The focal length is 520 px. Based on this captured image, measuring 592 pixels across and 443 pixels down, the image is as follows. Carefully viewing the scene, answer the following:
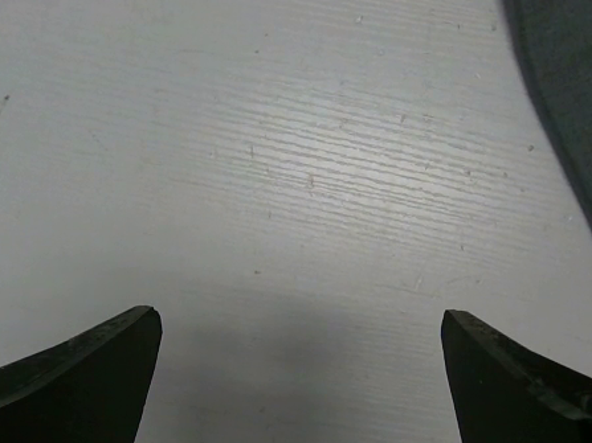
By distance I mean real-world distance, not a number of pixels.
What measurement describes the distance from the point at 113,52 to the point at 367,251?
159 millimetres

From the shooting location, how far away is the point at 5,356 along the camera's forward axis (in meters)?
0.26

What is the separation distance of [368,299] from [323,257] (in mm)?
31

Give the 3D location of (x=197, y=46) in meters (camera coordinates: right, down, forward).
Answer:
(-0.048, -0.085, 0.264)

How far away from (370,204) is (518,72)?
10.0cm

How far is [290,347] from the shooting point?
0.847 feet

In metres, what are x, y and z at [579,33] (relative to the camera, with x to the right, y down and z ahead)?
(0.140, -0.092, 0.256)

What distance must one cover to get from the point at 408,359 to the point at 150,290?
134 millimetres

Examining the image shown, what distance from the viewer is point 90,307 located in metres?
0.26

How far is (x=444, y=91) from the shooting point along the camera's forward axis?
26.1 centimetres

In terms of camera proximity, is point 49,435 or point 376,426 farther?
point 376,426

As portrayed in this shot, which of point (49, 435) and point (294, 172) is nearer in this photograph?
point (49, 435)

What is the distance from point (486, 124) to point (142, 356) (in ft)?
0.66

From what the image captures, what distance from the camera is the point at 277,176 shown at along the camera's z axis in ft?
0.86

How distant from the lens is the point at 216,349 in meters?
0.26

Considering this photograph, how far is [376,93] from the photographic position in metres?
0.26

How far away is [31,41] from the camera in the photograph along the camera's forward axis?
0.27 meters

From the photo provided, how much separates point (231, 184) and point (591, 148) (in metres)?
0.18

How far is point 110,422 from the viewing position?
116mm

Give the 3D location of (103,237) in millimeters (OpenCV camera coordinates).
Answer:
(-95, 8, 261)

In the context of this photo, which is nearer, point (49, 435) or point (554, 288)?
point (49, 435)
